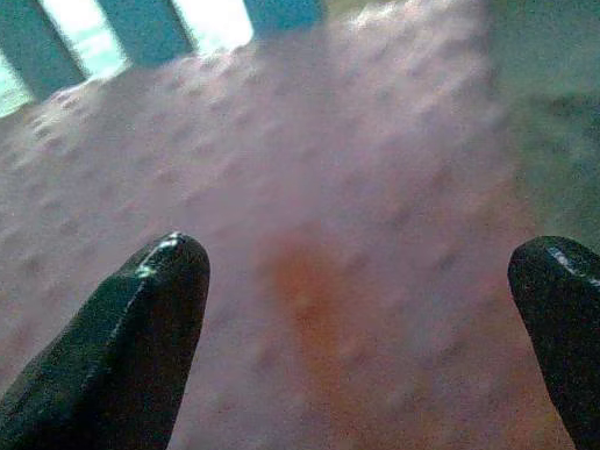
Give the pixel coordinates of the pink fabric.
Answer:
(333,273)

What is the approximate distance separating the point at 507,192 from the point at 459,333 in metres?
0.05

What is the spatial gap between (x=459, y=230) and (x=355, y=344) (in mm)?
44

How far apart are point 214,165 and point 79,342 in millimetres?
125

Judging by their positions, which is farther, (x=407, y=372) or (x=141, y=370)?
(x=407, y=372)

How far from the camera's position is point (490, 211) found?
0.440 ft

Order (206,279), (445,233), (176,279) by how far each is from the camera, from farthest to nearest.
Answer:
(445,233), (206,279), (176,279)

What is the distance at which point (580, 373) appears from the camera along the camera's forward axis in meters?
0.08

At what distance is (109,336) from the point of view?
0.216ft

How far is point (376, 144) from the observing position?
0.538ft

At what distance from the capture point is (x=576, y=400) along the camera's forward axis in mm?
78

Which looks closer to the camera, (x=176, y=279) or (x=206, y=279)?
(x=176, y=279)

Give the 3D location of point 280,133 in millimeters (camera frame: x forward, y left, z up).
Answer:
(185, 7, 36)

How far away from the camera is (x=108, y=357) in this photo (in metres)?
0.06

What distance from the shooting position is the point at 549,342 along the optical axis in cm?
8.7

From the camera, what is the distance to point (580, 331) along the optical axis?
7.6 centimetres

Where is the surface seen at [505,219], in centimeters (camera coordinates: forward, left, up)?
(13.1, -5.8, 0.2)

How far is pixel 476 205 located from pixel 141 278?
0.322 ft
